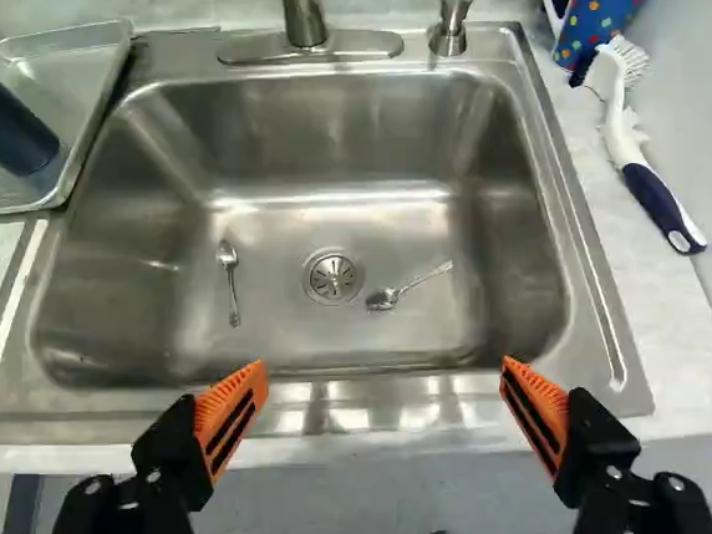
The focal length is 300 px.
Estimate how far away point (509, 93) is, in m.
0.392
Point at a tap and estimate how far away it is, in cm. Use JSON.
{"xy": [306, 14], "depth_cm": 36.1}
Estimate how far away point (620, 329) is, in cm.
28.1
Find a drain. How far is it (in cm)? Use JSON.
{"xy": [331, 278], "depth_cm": 53.5}
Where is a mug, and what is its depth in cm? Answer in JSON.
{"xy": [600, 23], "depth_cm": 34.2}
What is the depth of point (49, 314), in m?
0.315
